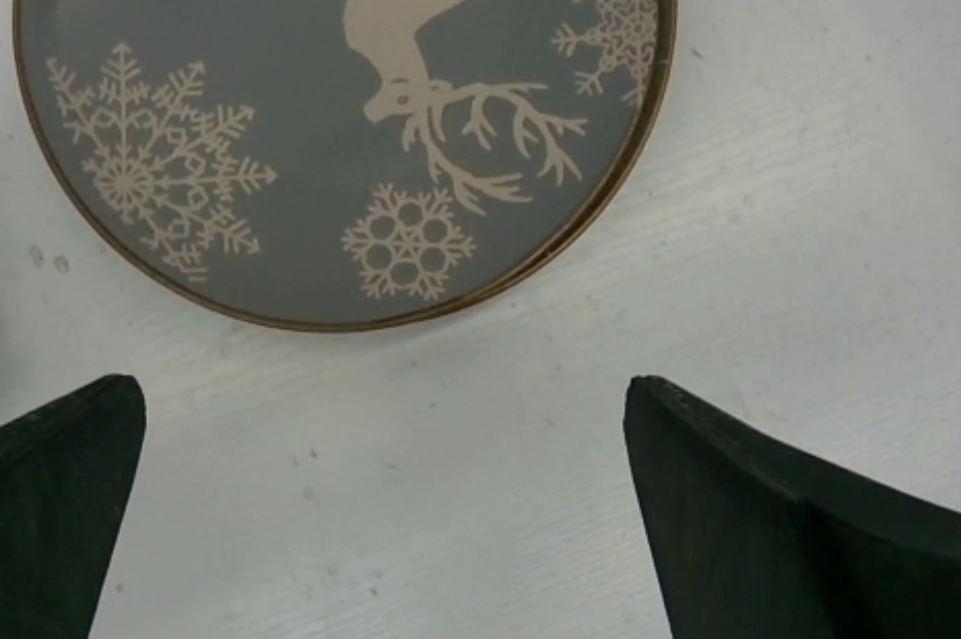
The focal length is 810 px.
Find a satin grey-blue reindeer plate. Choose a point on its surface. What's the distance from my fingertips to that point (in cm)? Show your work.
Where the fingertips would meet: at (380, 394), depth ≈ 14.9 cm
Satin grey-blue reindeer plate: at (345, 46), depth ≈ 27.5 cm
Ahead = object depth − fingertip depth = 27.5 − 14.9 = 12.6 cm
Right of the fingertips ≈ -1.7 cm
Down from the fingertips ≈ -10.5 cm
Distance = √(ahead² + right² + down²) = √(12.6² + (-1.7)² + (-10.5)²) = 16.5 cm
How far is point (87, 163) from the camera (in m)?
0.265
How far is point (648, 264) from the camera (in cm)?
31.0
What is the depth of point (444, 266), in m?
0.261
